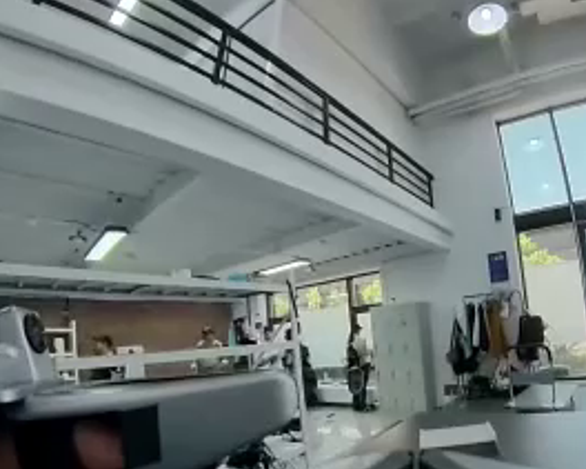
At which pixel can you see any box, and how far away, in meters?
(456, 434), 0.9 m

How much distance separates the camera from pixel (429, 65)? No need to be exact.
Approximately 5.8 m.

